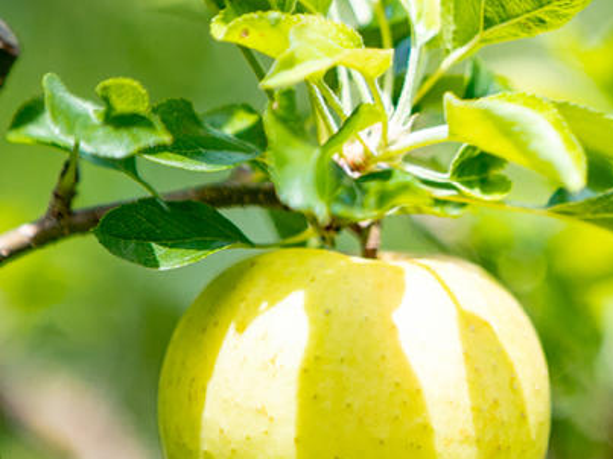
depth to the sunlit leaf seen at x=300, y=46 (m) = 0.257
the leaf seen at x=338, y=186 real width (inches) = 0.9
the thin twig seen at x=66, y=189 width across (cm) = 0.5
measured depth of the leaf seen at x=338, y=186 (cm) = 28.0
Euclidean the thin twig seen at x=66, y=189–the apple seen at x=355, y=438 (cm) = 7.9
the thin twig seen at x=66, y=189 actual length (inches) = 0.7
